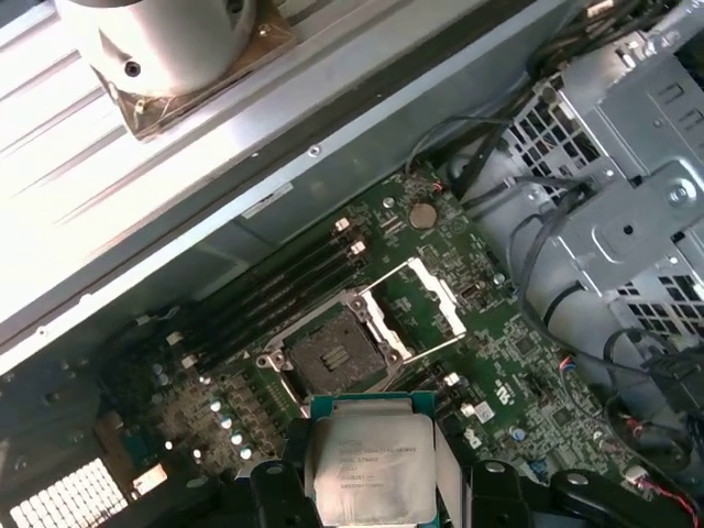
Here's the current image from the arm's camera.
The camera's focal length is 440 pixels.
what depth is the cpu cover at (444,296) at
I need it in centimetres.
32.6
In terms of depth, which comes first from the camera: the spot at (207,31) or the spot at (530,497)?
spot at (530,497)
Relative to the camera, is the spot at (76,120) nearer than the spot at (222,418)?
no
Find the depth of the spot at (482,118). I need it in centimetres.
31.3
